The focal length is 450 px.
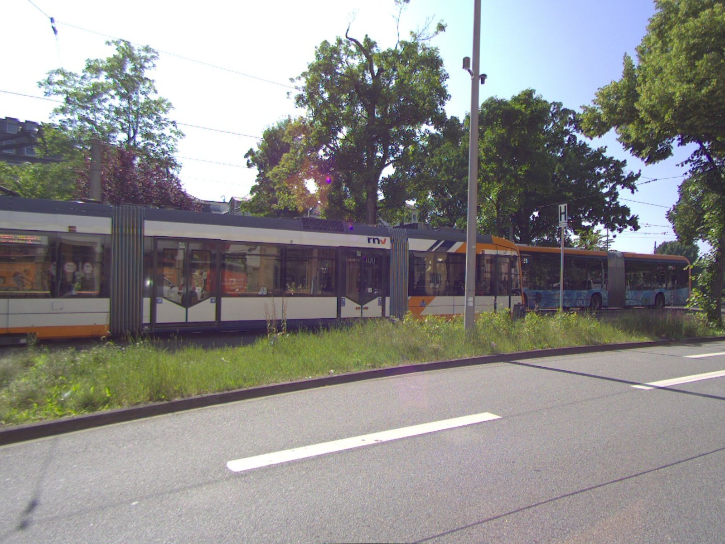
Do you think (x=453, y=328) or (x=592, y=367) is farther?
(x=453, y=328)

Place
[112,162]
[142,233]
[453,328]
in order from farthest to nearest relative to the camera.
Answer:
[112,162], [142,233], [453,328]

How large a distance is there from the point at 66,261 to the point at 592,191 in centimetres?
4748

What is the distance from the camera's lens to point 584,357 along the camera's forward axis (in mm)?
8652

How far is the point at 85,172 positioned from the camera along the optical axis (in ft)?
70.4

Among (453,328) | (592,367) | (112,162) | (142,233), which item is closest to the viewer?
(592,367)

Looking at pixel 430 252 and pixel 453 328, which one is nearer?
pixel 453 328

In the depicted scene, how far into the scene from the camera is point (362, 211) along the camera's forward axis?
2727 centimetres

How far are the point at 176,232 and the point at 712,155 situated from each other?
16854 mm

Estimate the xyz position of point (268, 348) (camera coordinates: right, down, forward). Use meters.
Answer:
(-1.65, 1.30, 7.93)

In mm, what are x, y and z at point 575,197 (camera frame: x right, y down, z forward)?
(21142, -7041, 43663)

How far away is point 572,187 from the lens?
46.7 m

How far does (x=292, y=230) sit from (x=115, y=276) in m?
4.57

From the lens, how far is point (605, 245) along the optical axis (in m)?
31.3

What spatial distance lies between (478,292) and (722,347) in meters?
7.47

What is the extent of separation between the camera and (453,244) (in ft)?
51.0

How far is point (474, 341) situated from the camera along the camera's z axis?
931cm

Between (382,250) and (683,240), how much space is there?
51.0m

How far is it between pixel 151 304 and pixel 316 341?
500 centimetres

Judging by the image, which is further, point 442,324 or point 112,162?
point 112,162

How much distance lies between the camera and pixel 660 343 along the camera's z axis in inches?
427

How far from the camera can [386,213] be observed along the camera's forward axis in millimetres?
29754

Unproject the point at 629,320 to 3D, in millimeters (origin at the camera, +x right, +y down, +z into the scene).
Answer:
(8114, 1421, 13302)
